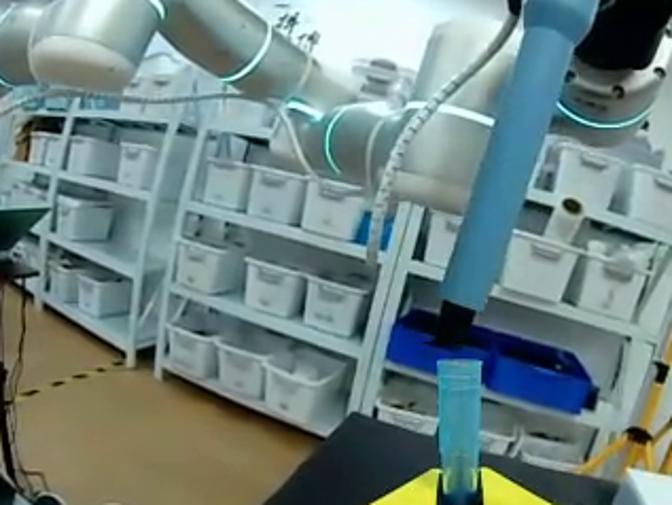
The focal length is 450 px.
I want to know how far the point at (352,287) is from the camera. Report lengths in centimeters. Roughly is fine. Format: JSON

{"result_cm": 209}

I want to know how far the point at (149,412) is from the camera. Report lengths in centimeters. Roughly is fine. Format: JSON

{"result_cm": 193}

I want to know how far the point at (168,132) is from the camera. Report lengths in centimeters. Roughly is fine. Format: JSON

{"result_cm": 229}

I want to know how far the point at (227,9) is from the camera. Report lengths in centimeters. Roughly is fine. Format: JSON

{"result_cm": 48}

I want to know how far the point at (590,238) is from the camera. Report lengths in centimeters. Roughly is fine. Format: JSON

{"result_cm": 162}

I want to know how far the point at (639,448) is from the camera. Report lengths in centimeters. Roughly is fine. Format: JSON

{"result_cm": 133}

